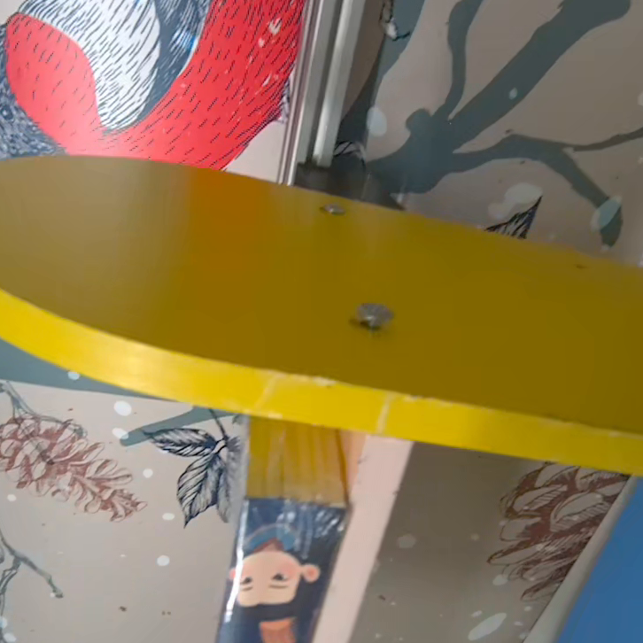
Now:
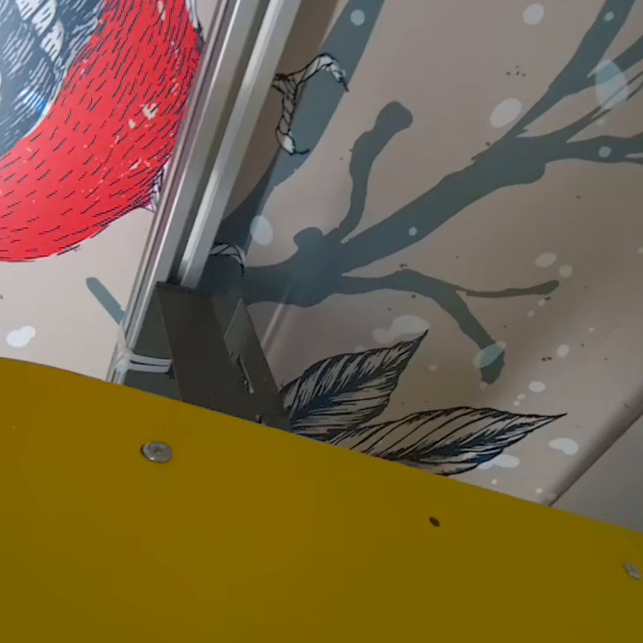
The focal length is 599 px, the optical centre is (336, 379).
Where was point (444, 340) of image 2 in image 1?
[558, 205]
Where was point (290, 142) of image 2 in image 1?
[392, 28]
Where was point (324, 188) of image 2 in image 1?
[427, 67]
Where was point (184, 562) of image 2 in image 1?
[375, 247]
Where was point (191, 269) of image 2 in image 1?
[325, 147]
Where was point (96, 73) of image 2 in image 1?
[231, 3]
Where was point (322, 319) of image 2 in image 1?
[440, 202]
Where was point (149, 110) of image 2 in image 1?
[273, 26]
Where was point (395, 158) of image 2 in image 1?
[487, 22]
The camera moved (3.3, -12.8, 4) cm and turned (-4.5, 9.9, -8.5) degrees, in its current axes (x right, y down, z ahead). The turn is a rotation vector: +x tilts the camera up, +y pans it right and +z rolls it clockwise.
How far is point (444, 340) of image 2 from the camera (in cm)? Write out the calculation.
Same point in image 1: (558, 205)
Lens distortion: small, but non-square pixels can throw off triangulation
Depth by eye ≈ 48.5 cm
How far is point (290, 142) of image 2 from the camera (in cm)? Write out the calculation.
Same point in image 1: (392, 28)
Lens distortion: small, but non-square pixels can throw off triangulation
Depth by eye ≈ 37.5 cm
